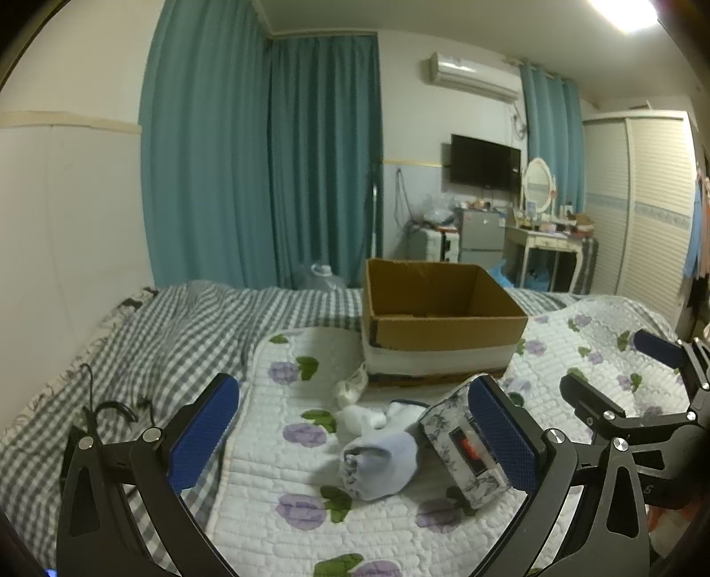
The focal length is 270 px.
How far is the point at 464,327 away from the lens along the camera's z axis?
1.029 ft

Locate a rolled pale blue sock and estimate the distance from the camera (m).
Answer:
(377,463), 0.205 m

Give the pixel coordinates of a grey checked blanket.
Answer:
(132, 355)

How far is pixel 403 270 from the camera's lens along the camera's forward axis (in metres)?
0.478

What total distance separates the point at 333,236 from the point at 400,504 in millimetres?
2211

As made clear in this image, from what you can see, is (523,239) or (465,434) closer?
(465,434)

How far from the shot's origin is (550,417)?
283mm

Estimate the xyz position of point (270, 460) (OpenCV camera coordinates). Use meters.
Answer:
(-0.086, 0.170, 0.242)

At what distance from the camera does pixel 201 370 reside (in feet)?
1.049

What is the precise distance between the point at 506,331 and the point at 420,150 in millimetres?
2139

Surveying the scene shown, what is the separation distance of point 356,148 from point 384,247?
0.879 m

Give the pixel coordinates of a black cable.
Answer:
(121, 405)

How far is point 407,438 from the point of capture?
9.15 inches

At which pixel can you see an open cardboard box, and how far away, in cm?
[439, 319], 30.7 cm

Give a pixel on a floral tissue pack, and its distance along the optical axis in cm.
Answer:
[461,448], 20.9 cm

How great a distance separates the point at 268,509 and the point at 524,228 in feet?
8.105

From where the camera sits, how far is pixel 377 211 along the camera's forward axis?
2.199 metres

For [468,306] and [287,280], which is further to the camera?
[287,280]

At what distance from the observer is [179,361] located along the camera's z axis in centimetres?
30.4

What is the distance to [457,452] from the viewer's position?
0.686 ft

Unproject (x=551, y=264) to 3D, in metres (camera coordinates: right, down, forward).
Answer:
(2.034, -0.349, 2.239)

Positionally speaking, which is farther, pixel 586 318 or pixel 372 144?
pixel 372 144
